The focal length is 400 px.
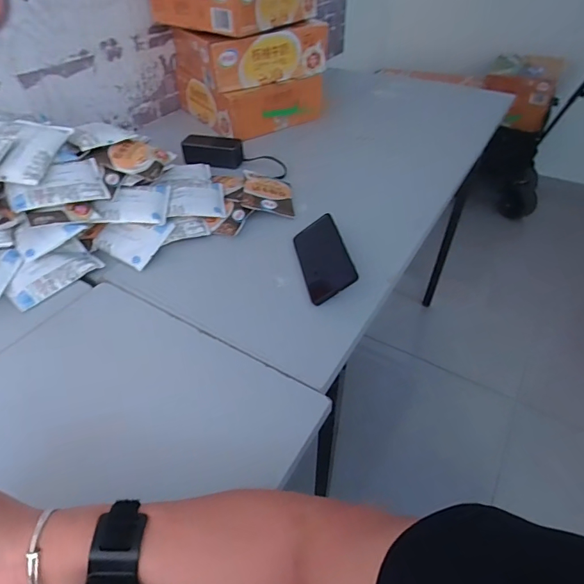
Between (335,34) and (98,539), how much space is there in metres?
2.025

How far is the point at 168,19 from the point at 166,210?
22.73 inches

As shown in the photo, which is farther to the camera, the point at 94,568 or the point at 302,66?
the point at 302,66

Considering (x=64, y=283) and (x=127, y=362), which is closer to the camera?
(x=127, y=362)

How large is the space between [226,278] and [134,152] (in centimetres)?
28.7

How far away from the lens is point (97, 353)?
0.533 meters

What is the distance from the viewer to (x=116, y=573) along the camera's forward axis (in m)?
0.300

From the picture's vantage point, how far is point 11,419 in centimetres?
47.5

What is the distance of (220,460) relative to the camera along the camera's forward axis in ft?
1.691

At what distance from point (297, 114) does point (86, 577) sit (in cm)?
104.0

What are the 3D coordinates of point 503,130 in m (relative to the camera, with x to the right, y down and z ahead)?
(0.971, -0.742, 1.857)

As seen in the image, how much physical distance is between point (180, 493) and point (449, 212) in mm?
1248

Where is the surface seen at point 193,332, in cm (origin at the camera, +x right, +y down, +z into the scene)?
(-13.5, 5.6, 55.4)

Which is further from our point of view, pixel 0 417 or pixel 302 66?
pixel 302 66

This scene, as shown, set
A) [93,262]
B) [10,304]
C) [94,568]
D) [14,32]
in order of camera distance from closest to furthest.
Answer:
[94,568]
[10,304]
[93,262]
[14,32]

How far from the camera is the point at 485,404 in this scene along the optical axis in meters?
1.398

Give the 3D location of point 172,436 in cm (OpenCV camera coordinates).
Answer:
(-15.5, 18.7, 52.4)

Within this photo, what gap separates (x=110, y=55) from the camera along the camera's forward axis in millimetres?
931

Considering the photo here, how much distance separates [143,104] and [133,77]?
68mm

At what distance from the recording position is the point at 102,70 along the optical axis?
3.041 ft

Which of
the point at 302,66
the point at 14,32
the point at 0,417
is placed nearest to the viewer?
the point at 0,417

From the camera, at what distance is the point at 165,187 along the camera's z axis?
28.29 inches

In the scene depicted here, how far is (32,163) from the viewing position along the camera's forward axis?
600mm
